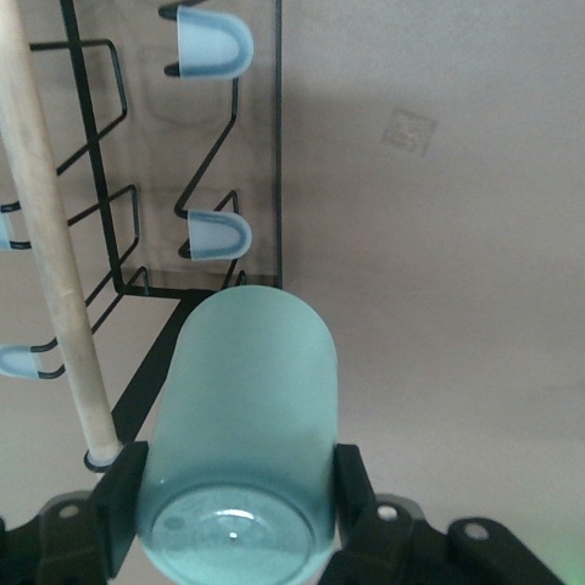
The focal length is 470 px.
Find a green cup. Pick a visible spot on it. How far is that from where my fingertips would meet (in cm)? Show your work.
Where the fingertips would meet: at (244, 466), depth ≈ 16.4 cm
Green cup: at (237, 508), depth ≈ 12.5 cm
Forward = object depth − fingertip depth = 12.5 − 16.4 = -3.9 cm
Right of the fingertips ≈ 0.0 cm
Down from the fingertips ≈ -0.3 cm
Total distance = √(forward² + right² + down²) = √((-3.9)² + 0.0² + (-0.3)²) = 3.9 cm
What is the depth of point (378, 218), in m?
0.328
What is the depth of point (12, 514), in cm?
55.9
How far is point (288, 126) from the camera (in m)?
0.305
